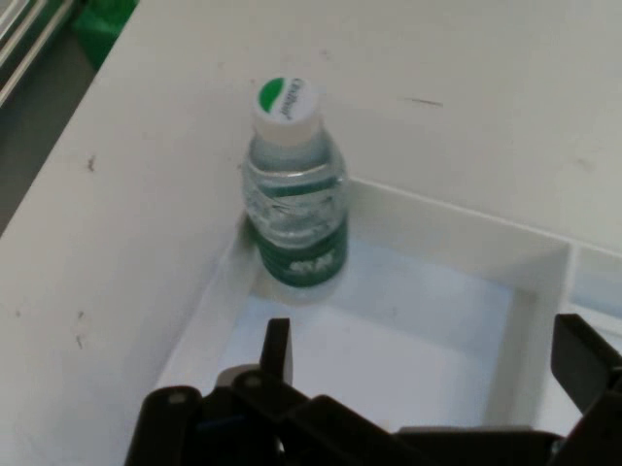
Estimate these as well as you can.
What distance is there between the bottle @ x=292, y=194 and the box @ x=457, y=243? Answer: 0.141 meters
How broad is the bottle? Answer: 0.057 meters
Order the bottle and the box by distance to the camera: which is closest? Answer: the bottle
